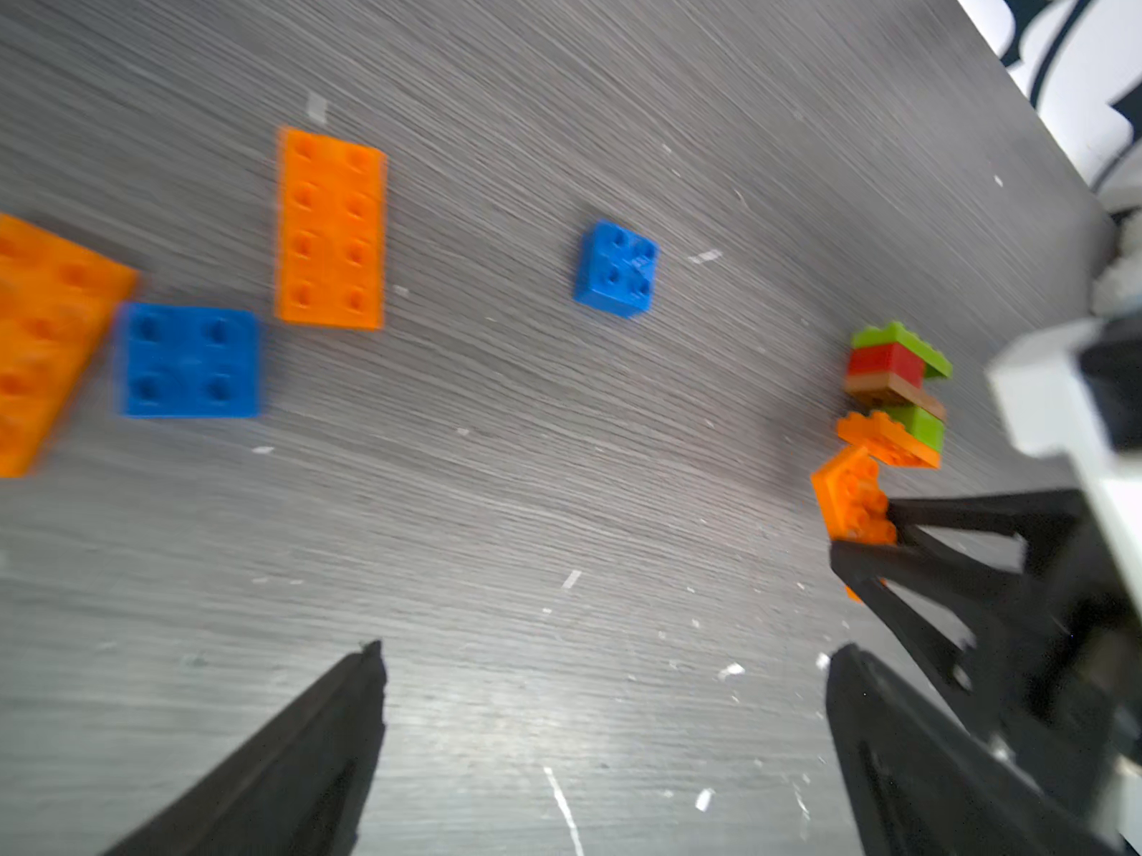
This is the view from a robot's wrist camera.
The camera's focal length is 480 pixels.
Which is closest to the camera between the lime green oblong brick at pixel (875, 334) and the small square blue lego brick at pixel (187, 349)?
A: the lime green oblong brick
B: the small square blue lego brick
B

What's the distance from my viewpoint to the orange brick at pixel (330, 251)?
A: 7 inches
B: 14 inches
A

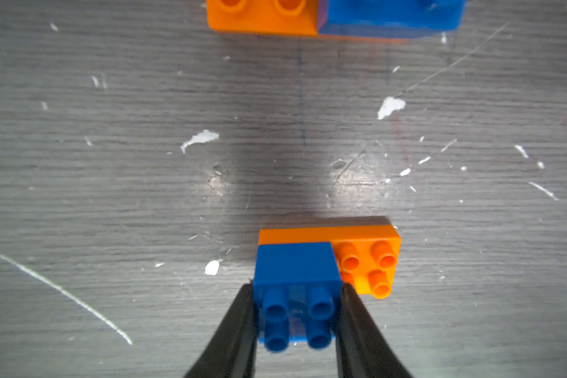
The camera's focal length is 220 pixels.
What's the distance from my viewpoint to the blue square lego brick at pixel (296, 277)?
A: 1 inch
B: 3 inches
B

